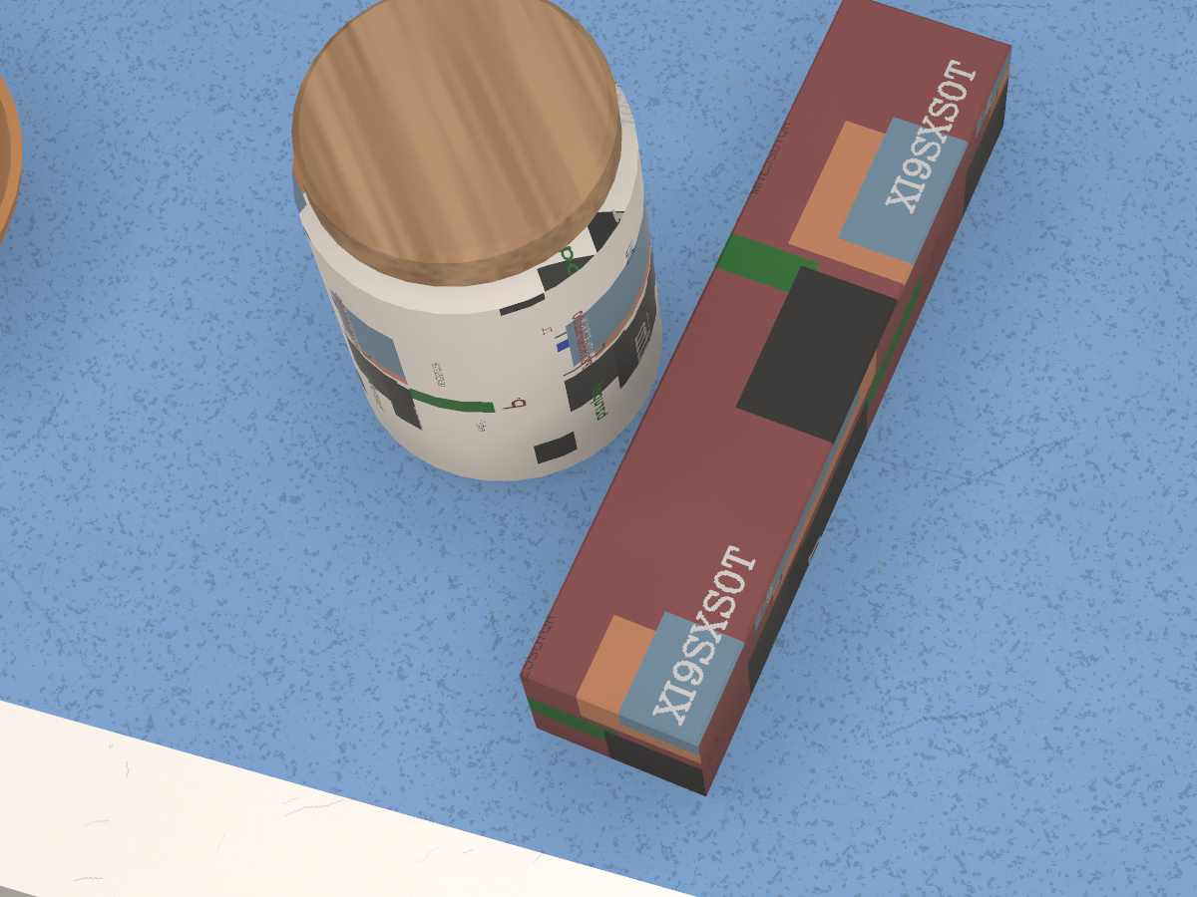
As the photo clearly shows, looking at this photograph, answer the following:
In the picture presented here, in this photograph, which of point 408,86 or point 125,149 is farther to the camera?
point 125,149

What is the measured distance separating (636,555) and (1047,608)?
10.8 cm

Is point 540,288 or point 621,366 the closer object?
point 540,288

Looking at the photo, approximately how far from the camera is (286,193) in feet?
2.405

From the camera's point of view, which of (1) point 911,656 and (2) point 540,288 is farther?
(1) point 911,656

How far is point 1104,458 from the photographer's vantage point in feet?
2.233

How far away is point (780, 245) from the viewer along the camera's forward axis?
667 mm

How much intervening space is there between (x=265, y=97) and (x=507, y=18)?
15.6 centimetres

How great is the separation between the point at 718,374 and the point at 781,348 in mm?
17

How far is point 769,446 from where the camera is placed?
0.645m

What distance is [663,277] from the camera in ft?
2.338

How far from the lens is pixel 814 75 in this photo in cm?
68.7

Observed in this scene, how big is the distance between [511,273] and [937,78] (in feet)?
0.492

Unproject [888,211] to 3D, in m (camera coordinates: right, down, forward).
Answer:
(0.073, -0.059, 0.669)

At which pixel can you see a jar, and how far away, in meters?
(481,230), 0.586 meters

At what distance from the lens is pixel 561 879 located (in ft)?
0.948

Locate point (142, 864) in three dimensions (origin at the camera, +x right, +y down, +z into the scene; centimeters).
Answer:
(-5.0, 4.6, 29.3)

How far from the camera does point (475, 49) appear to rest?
23.83 inches
